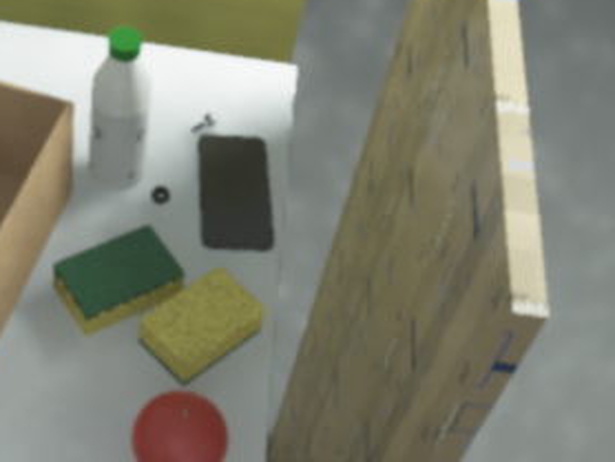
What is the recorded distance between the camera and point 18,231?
922 mm

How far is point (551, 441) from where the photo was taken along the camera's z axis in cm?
193.8

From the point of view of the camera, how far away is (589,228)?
88.79 inches

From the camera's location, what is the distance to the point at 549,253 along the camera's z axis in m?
2.198
